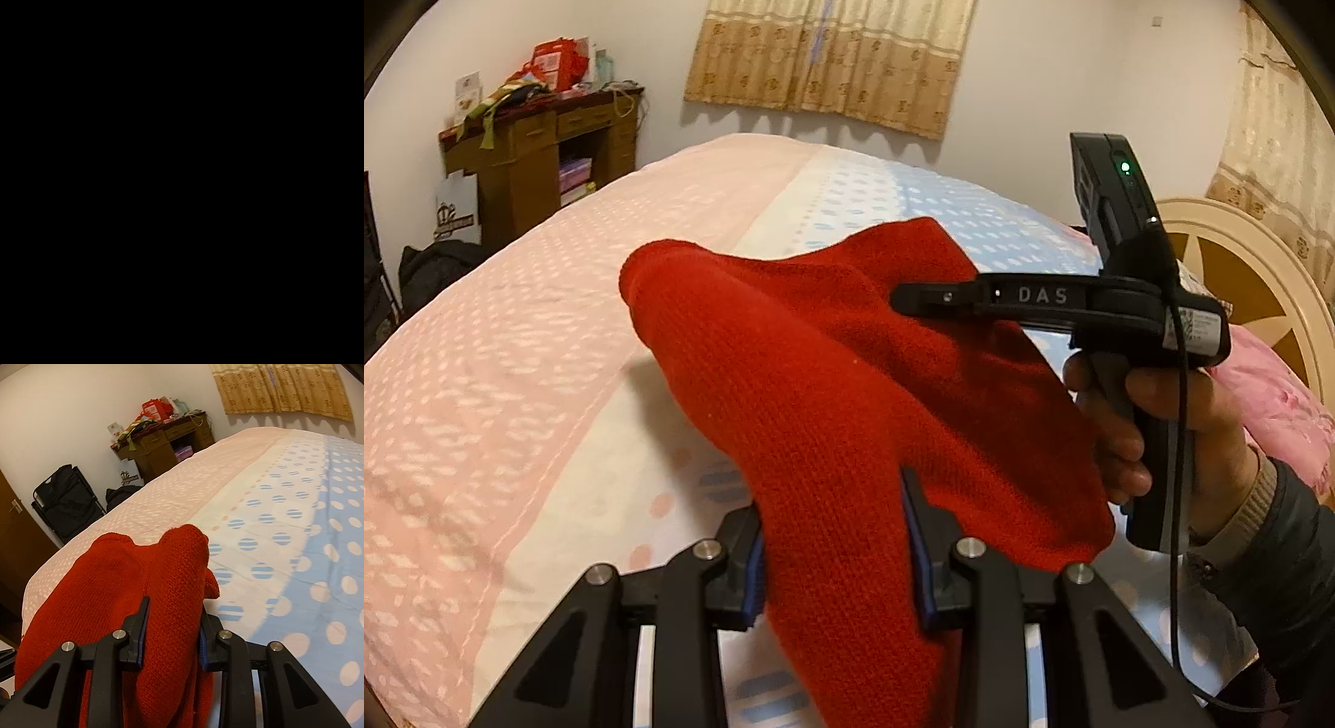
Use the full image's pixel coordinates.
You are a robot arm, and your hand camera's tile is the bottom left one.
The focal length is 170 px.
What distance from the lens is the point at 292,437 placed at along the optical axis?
1.964ft

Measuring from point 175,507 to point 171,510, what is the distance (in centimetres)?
1.4

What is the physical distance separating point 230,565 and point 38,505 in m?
1.790

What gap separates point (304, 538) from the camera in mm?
219

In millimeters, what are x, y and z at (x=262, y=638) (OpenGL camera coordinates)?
(87, -95, -148)

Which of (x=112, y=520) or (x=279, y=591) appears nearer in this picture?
(x=279, y=591)

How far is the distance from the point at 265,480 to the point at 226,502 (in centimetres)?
13.2

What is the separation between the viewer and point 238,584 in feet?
0.685

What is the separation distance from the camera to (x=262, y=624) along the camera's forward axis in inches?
6.28

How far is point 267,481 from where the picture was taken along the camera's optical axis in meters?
0.359

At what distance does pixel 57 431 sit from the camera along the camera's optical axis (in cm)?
114.5

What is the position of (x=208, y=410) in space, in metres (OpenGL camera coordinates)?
(0.381, 1.781, -1.745)

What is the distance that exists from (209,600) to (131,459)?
181.3cm

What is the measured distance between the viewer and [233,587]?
208 mm

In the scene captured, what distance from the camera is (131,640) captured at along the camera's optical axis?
0.067 metres

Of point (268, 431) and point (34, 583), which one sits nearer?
point (34, 583)

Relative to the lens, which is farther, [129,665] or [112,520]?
[112,520]
